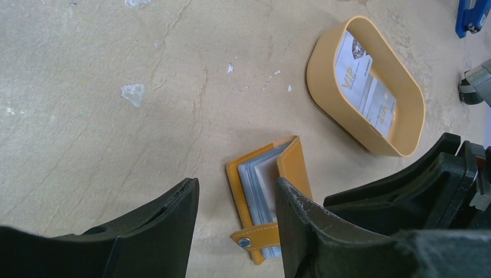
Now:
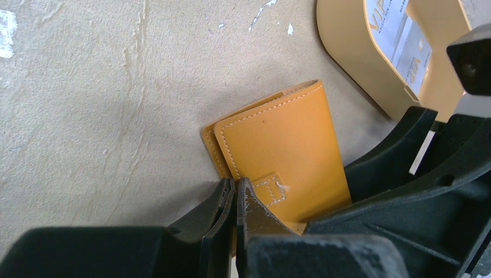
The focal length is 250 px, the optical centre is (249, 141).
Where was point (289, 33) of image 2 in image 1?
[289, 90]
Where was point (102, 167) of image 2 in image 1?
[176, 171]
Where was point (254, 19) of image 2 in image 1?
[266, 82]
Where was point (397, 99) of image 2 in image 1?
[367, 134]
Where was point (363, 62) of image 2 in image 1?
[339, 109]
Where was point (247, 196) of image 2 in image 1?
on the gripper
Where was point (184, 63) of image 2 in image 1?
[225, 109]
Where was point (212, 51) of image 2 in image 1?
[241, 102]
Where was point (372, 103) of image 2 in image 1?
[351, 137]
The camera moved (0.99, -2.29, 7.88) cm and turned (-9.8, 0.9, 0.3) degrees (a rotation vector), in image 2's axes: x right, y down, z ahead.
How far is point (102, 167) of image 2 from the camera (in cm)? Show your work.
Match in image 1: (176, 171)
Lens distortion: small
Corrected for the turn = (176, 171) rotated by (9.8, -0.9, -0.3) degrees = (172, 129)
Disparity in x = 172 - 102 = 70 px
Pixels from centre = 172 - 249 = -77 px
Depth = (focal length · move right - pixels from centre · move ahead) / disparity = (250 · 0.99 - (-77) · 7.88) / 70 = (247.5 - (-606.76)) / 70 = 854.26 / 70 = 12.2 cm
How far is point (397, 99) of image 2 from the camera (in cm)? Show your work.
Match in image 1: (367, 134)
Lens distortion: small
Corrected for the turn = (367, 134) rotated by (9.8, -0.9, -0.3) degrees = (364, 90)
Disparity in x = 364 - 397 = -33 px
Pixels from centre = 364 - 249 = 115 px
Depth = (focal length · move right - pixels from centre · move ahead) / disparity = (250 · 0.99 - 115 · 7.88) / (-33) = (247.5 - 906.2) / (-33) = -658.7 / (-33) = 20.0 cm
